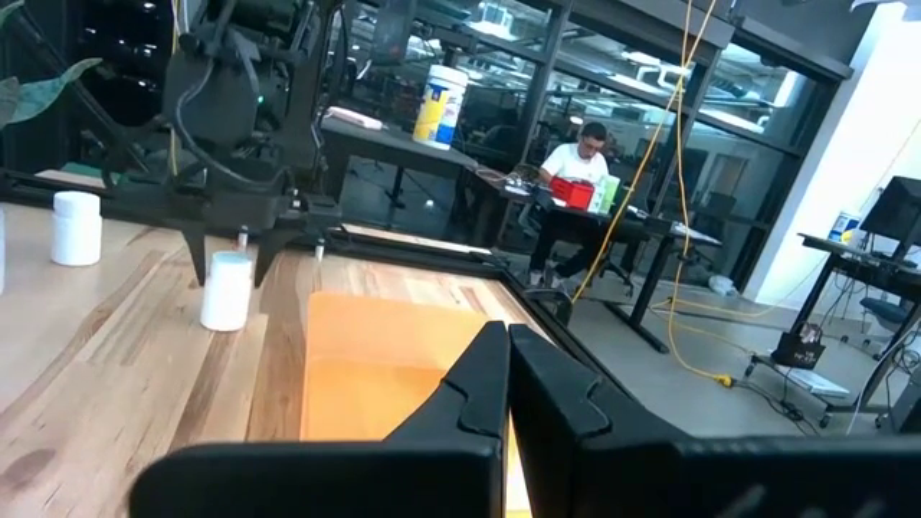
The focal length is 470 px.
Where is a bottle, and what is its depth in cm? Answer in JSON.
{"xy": [78, 220], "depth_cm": 47.3}
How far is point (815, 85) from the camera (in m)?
4.105
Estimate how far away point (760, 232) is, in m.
4.448
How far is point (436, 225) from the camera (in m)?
3.398
